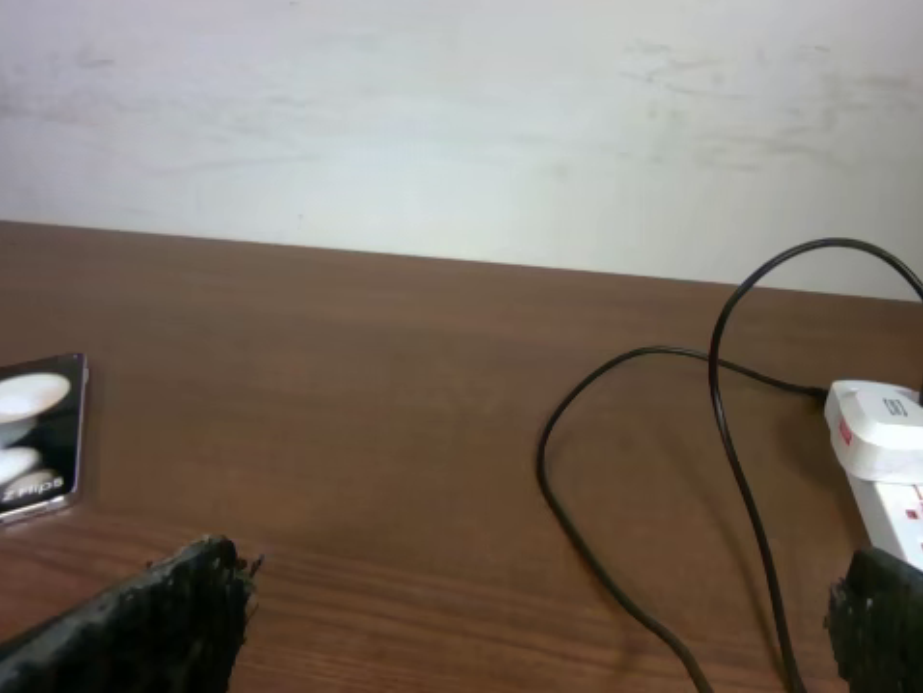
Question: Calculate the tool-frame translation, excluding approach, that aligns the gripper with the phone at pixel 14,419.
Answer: Move the gripper 13.0 inches to the left and 5.1 inches down.

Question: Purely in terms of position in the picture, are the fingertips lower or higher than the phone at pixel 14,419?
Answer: In the picture, the fingertips appear lower than the phone at pixel 14,419.

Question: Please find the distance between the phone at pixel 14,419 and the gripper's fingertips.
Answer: Looks like 17.2 inches.

